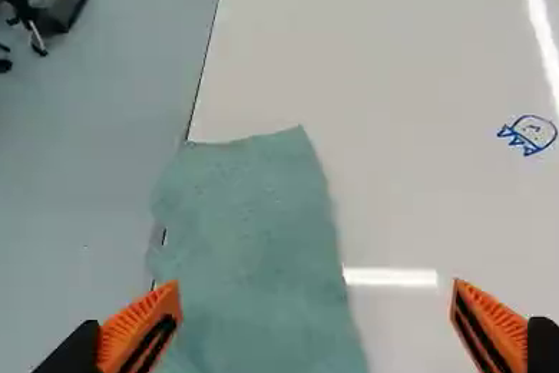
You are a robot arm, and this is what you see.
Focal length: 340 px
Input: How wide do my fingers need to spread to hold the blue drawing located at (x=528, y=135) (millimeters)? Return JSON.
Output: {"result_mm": 36}
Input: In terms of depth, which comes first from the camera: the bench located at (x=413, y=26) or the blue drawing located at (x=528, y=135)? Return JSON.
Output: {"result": "blue drawing"}
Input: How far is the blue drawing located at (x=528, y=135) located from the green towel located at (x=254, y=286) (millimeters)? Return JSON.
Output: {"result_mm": 261}
